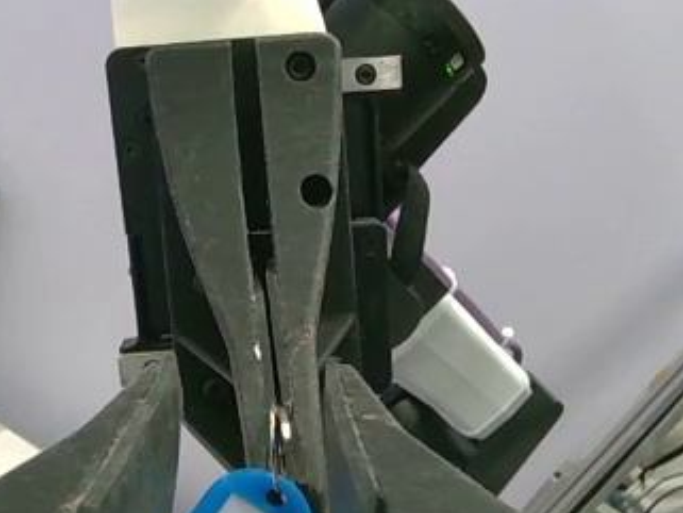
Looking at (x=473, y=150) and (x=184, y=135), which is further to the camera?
(x=473, y=150)

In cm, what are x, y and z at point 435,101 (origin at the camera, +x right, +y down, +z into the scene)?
(3.4, -5.7, 31.3)

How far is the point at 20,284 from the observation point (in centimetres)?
91.2

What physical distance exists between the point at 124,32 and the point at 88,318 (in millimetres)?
738

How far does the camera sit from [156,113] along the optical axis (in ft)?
0.67

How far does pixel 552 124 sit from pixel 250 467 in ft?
2.28

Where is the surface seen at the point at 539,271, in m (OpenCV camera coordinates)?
(0.197, 0.015, 0.848)

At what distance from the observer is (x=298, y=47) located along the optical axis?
210 millimetres

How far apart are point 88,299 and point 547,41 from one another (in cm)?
54.5

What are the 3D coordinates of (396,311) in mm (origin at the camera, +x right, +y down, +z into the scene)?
(22, 23, 343)

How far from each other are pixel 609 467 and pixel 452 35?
2.245 ft

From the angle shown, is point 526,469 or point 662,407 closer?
point 662,407

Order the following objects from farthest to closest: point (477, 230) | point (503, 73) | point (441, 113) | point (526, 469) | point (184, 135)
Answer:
point (526, 469)
point (477, 230)
point (503, 73)
point (441, 113)
point (184, 135)

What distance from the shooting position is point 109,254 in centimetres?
89.2

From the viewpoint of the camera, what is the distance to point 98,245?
889mm

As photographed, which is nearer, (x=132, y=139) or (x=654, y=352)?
(x=132, y=139)

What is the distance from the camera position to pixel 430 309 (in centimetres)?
40.5

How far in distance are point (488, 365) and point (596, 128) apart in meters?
0.40

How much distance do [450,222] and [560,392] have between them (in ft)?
0.72

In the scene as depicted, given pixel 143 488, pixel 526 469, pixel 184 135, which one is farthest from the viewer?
pixel 526 469

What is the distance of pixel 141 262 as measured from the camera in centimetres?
23.0

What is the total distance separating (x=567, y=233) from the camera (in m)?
0.83

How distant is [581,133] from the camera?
803mm
